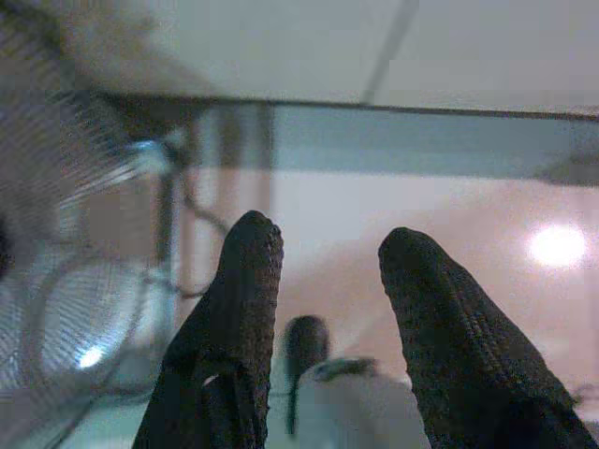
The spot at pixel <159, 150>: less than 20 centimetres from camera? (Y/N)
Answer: N
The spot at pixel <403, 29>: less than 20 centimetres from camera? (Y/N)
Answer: N
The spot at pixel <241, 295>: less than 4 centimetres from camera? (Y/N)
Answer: N
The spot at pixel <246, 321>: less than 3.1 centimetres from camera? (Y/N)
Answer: N
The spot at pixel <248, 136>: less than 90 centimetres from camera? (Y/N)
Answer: Y
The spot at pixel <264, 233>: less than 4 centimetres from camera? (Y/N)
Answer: N
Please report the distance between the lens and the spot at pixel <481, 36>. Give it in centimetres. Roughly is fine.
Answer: Approximately 43 centimetres.
